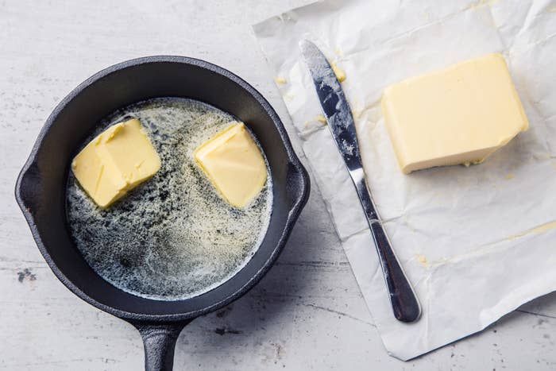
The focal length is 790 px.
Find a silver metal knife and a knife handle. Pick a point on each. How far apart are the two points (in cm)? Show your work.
Silver metal knife: at (357, 173), depth ≈ 55.6 cm
Knife handle: at (388, 261), depth ≈ 55.0 cm
Offset in the image plane ≈ 6.5 cm
Depth offset = 55.6 - 55.0 = 0.6 cm
Total distance = √(offset in the image plane² + depth offset²) = √(6.5² + 0.6²) = 6.5 cm
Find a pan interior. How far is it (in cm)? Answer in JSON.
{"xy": [169, 212], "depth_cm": 54.3}
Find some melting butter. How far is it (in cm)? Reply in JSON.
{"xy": [116, 162], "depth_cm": 52.7}
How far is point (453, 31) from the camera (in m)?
0.56
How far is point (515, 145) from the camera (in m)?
0.56
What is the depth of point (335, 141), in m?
0.56
